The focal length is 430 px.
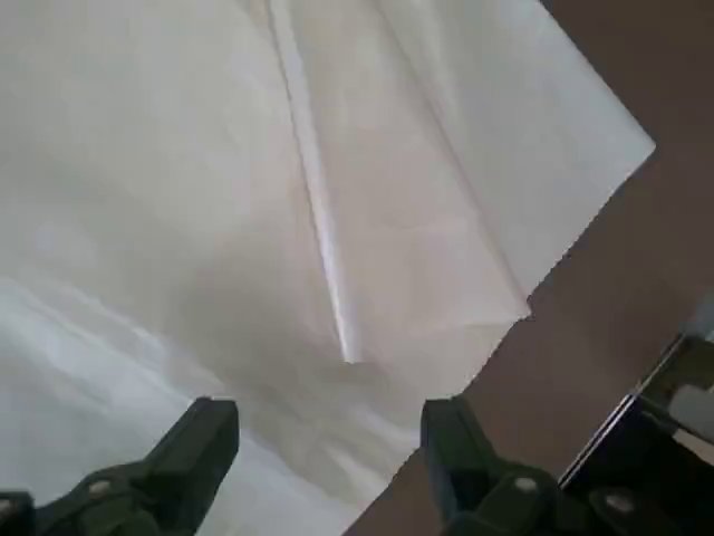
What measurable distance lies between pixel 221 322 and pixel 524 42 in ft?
0.93

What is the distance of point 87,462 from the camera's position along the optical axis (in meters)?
0.28

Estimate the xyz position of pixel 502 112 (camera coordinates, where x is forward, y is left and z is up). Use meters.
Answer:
(0.303, -0.100, 0.113)

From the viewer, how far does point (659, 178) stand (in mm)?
339

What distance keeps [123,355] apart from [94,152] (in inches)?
4.99

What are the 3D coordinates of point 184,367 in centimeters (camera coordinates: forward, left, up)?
(28.5, 11.7, -6.3)

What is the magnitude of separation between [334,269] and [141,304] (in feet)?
0.41

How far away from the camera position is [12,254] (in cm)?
25.3

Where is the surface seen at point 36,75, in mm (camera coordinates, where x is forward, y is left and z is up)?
(242, 183, 112)

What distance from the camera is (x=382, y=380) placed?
1.037ft

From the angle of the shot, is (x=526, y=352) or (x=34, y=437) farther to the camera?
(x=526, y=352)

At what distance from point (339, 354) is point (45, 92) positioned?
239 millimetres

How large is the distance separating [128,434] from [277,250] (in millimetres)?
157

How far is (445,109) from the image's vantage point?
295mm

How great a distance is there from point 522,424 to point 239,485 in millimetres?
225

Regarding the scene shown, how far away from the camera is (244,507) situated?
12.19 inches

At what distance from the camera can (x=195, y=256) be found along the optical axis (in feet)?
0.91

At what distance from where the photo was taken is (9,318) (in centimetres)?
25.7

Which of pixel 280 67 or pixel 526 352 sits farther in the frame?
pixel 526 352

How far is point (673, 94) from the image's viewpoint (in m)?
0.33
